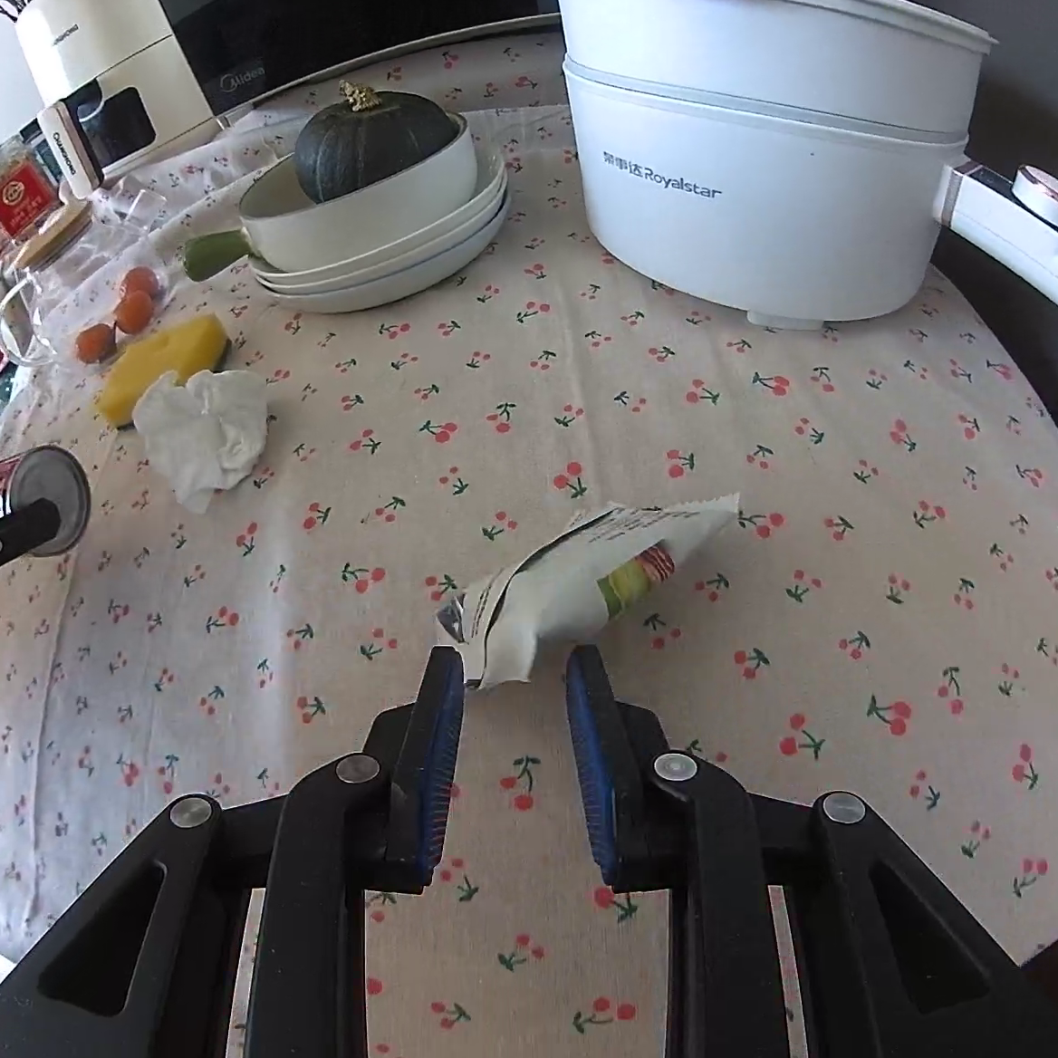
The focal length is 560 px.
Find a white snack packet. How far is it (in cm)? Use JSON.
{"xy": [620, 553], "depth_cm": 14.5}
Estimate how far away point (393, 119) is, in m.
0.246
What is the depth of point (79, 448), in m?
0.315
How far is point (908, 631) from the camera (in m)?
0.161
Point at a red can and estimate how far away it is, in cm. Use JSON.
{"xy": [47, 470], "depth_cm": 18.1}
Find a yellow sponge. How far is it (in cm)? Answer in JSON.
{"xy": [187, 348], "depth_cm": 28.7}
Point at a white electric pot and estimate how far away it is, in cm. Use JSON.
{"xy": [772, 123], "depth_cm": 15.7}
